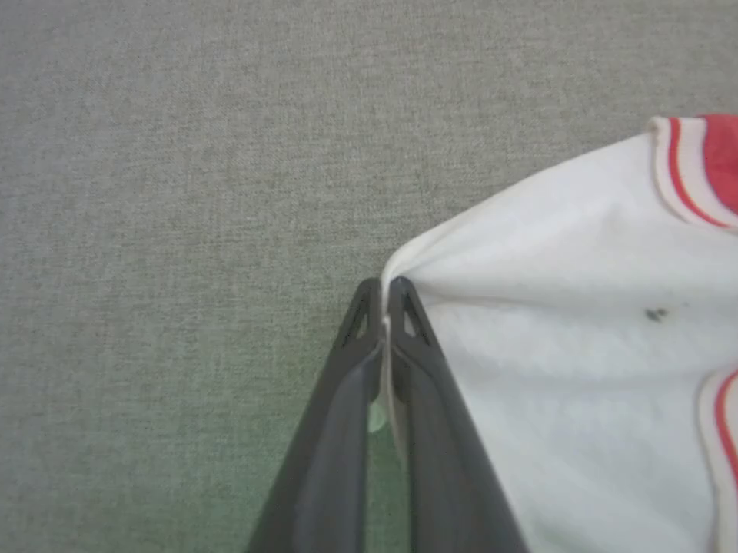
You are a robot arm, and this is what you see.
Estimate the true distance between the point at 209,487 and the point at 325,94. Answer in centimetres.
13.4 cm

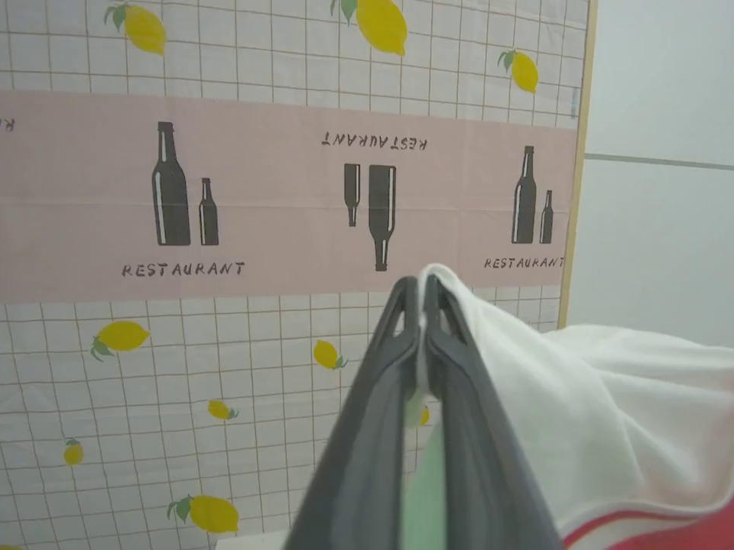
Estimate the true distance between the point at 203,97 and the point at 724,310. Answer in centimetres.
146.6 cm

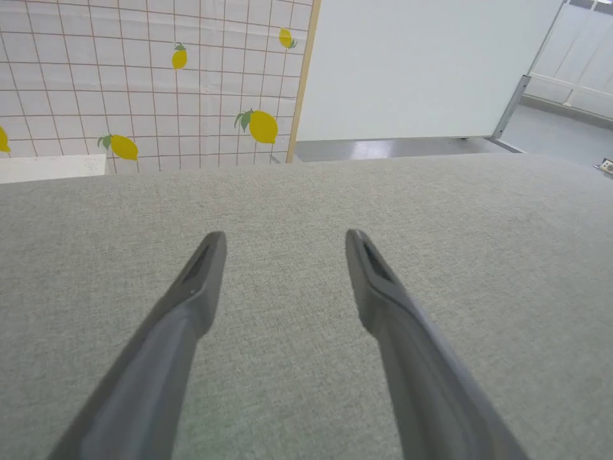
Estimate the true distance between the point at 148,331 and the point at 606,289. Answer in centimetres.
30.7 cm

